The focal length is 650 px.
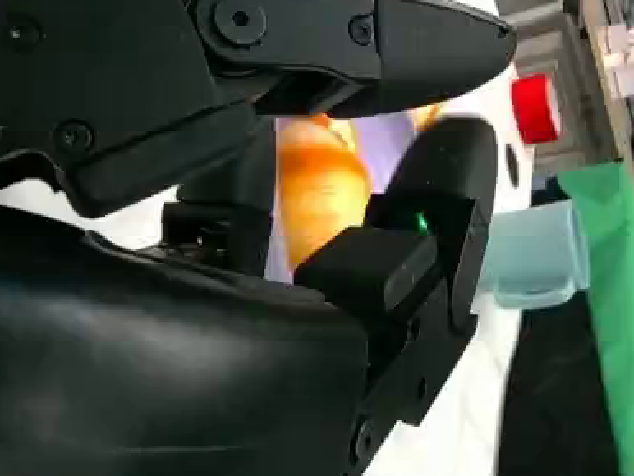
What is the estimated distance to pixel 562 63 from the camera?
6.300 ft

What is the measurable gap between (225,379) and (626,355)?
933 mm

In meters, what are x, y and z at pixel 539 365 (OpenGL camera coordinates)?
(0.312, -0.179, -0.893)

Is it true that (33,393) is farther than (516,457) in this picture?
No

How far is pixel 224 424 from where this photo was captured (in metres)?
0.066

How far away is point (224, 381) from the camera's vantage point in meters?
0.065

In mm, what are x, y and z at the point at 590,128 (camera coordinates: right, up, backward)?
(860, 343, -1941)

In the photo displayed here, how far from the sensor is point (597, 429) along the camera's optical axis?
2.641ft

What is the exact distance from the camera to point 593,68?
186.6cm

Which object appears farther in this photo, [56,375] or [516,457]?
[516,457]

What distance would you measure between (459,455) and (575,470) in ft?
1.259

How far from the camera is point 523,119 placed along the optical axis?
800mm

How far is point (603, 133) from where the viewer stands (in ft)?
6.289

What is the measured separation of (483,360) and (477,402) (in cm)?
4.3

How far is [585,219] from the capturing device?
1.068 metres

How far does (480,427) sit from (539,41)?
1.696 meters

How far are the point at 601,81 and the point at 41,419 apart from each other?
195.9 cm

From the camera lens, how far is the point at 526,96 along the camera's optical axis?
2.619 ft

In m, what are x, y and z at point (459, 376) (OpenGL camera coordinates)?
(0.114, -0.111, -0.515)

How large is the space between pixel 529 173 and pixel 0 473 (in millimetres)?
838
